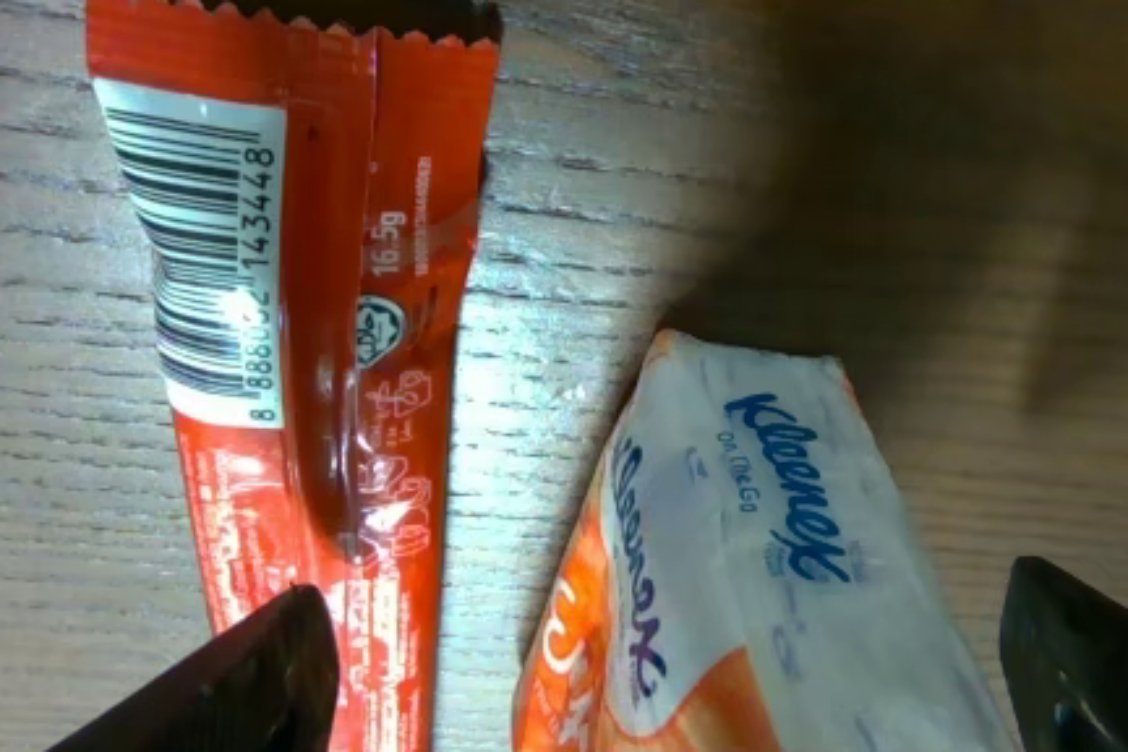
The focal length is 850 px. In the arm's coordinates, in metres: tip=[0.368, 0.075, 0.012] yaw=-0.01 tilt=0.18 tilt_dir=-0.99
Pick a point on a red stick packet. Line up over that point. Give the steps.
Red stick packet: pixel (298, 129)
Going straight down, the gripper lands at: (630, 498)
Error right in the image ≈ -0.029 m
Error up in the image ≈ 0.056 m
Image right, in the arm's axes = (cos(yaw), sin(yaw)) = (cos(-0.01), sin(-0.01)) = (1.000, -0.010)
Image up, in the arm's axes = (-sin(yaw), cos(yaw)) = (0.010, 1.000)
Move = error right × image right + error up × image up = -0.029 × (1.000, -0.010) + 0.056 × (0.010, 1.000) = (-0.028, 0.056) m
Goal = tip + move = (0.368, 0.075) + (-0.028, 0.056) = (0.340, 0.131) m
Length of the move = √((-0.028)² + 0.056²) = 0.063 m
Already lined up (within 0.02 m)? 0.063 ≥ 0.02, so no
